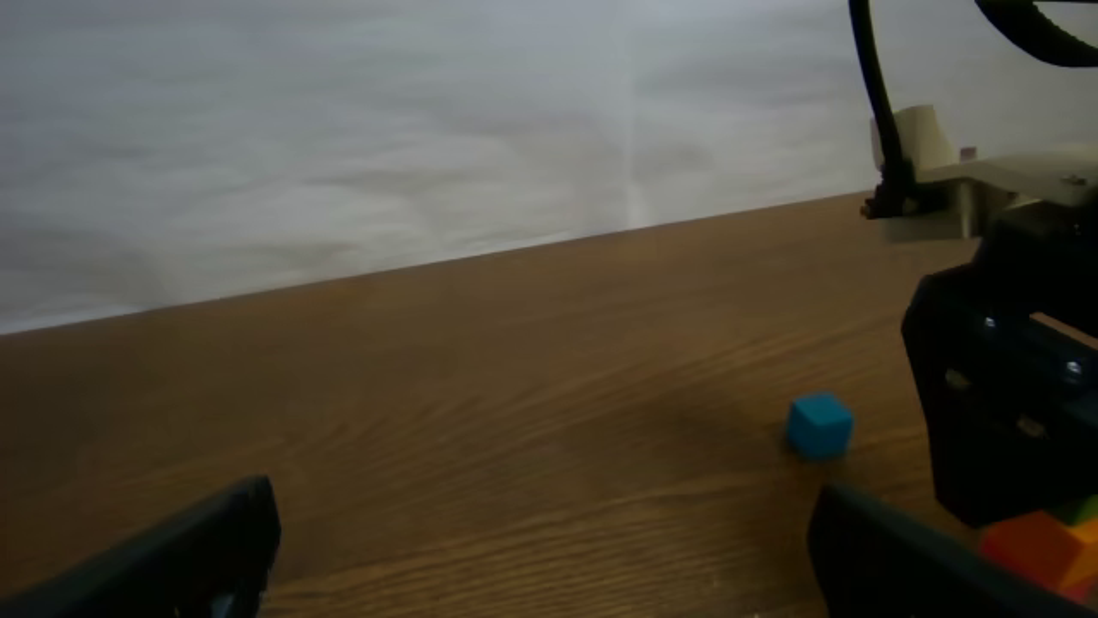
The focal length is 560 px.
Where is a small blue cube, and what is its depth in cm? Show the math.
Position in the image: (820, 419)
Opposite edges: (820, 393), (820, 457)
Apparent span = 457 − 393 = 64 px
Physical span ≈ 3.8 cm
Distance = focal length × physical span / apparent span = 560 × 3.8 / 64 = 33.2 cm
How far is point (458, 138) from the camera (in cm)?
58.6
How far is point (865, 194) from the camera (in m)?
0.715
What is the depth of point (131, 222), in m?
0.552
